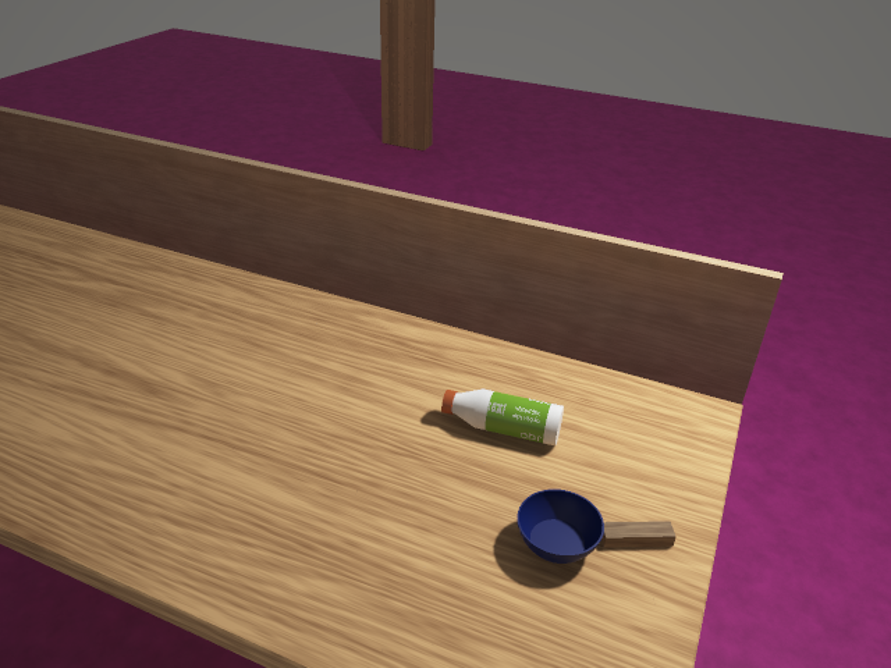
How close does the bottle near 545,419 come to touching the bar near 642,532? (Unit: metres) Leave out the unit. 0.126
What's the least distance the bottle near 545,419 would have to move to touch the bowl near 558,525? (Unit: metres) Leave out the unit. 0.093
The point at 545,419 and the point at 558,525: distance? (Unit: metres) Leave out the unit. 0.136
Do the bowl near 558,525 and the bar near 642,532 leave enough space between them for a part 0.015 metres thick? nope
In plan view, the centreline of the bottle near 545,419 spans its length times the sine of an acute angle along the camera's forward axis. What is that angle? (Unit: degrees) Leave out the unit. 17
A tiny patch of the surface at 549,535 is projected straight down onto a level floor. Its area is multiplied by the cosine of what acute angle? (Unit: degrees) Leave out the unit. 0
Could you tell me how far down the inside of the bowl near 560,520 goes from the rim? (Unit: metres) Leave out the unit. 0.030
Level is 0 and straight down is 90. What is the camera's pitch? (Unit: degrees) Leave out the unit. 34
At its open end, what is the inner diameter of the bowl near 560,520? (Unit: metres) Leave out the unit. 0.086
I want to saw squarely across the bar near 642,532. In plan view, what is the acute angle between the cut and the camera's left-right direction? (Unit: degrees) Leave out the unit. 86
